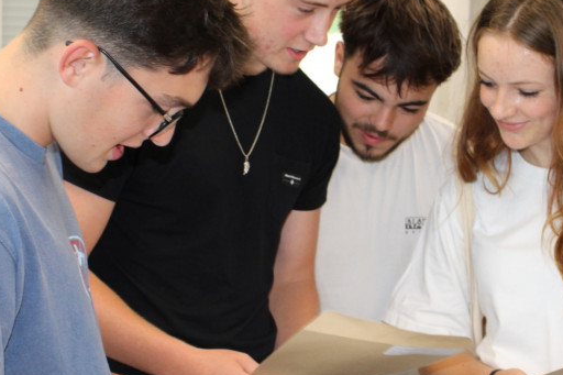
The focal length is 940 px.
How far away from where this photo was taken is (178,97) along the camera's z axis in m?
1.13

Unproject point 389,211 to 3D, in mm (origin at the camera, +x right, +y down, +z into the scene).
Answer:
(250, 56, 2171)

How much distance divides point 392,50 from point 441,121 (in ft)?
1.29

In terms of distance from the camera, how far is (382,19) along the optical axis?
6.77ft

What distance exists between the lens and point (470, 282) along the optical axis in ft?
5.54

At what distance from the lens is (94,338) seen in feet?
3.77

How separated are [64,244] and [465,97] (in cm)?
97

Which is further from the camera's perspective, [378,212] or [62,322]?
[378,212]

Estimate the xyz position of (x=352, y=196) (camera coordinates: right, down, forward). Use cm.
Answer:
(16, 2, 216)

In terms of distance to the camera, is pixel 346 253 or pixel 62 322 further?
pixel 346 253

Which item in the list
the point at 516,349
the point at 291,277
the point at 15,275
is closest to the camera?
the point at 15,275

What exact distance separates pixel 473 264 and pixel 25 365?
2.98ft

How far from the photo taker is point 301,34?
1.73 meters

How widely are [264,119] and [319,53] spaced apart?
12.5 feet

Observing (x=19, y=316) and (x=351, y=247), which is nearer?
(x=19, y=316)

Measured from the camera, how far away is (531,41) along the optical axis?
5.27 feet

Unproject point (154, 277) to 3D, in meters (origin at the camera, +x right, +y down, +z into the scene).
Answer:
(-0.23, 0.17, 1.72)

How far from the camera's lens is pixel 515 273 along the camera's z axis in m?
1.62

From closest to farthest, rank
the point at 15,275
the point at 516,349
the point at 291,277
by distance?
the point at 15,275
the point at 516,349
the point at 291,277

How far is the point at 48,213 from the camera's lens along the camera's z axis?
1094mm

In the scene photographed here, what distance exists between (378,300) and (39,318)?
1248mm

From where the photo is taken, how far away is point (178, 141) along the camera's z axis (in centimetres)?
173

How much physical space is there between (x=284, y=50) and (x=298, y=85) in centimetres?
20
